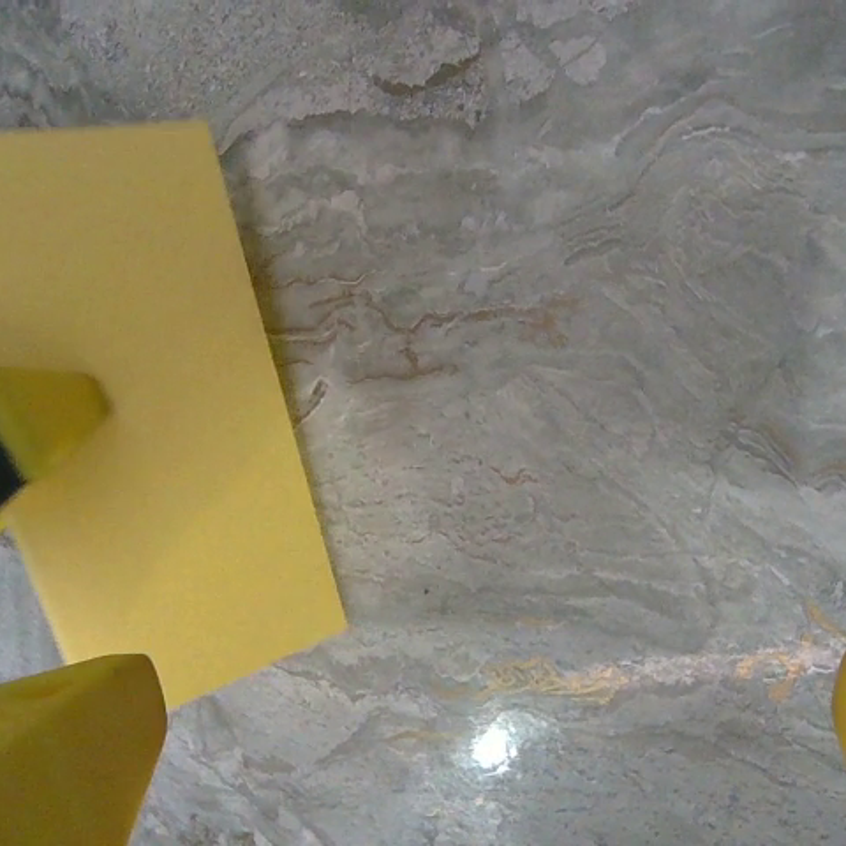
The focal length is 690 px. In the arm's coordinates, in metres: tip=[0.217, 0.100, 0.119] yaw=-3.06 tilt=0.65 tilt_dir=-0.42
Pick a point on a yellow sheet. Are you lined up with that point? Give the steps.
Yellow sheet: pixel (85, 254)
Spot straight below the gripper: (723, 505)
Gap right in the picture: about -0.178 m
Gap up in the picture: about 0.073 m
Picture right, in the arm's axes = (cos(yaw), sin(yaw)) = (cos(-3.06), sin(-3.06)) = (-0.997, -0.082)
Picture up, in the arm's axes = (-sin(yaw), cos(yaw)) = (0.082, -0.997)
Move = gap right * picture right + gap up * picture up = -0.178 * (-0.997, -0.082) + 0.073 * (0.082, -0.997) = (0.183, -0.058) m
New position = tip + move = (0.217, 0.100) + (0.183, -0.058) = (0.400, 0.042) m
Length of the move = sqrt(0.183^2 + (-0.058)^2) = 0.192 m
Lined up (within 0.02 m)? 0.192 >= 0.02, so no
